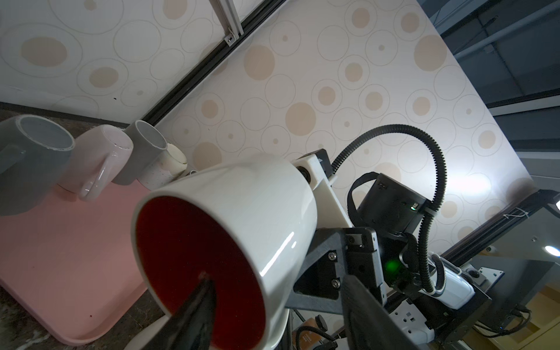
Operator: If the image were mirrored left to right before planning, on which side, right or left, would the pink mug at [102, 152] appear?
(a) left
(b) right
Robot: (b)
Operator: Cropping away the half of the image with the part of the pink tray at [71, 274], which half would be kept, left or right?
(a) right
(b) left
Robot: (a)
